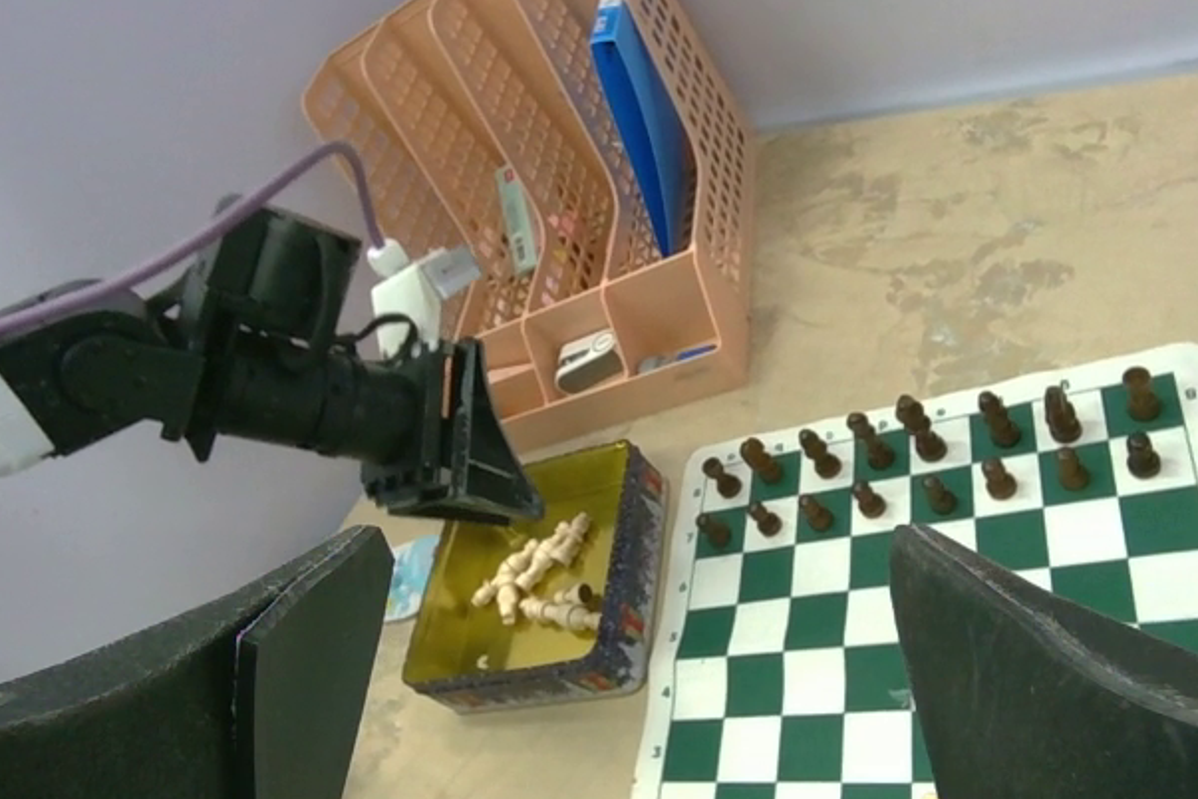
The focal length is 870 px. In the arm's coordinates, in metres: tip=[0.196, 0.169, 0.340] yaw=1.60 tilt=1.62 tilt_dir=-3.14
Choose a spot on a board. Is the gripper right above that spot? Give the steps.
Board: pixel (785, 776)
Going straight down, the gripper lands: below the image
Error right in the image ≈ -0.117 m
Error up in the image ≈ 0.090 m
Image right, in the arm's axes = (cos(yaw), sin(yaw)) = (cos(1.60), sin(1.60)) = (-0.029, 1.000)
Image up, in the arm's axes = (-sin(yaw), cos(yaw)) = (-1.000, -0.029)
Move = error right * image right + error up * image up = -0.117 * (-0.029, 1.000) + 0.090 * (-1.000, -0.029) = (-0.087, -0.120) m
Goal = tip + move = (0.196, 0.169) + (-0.087, -0.120) = (0.109, 0.049) m
Distance to move = sqrt((-0.087)^2 + (-0.120)^2) = 0.148 m
Lined up (within 0.02 m)? 0.148 >= 0.02, so no
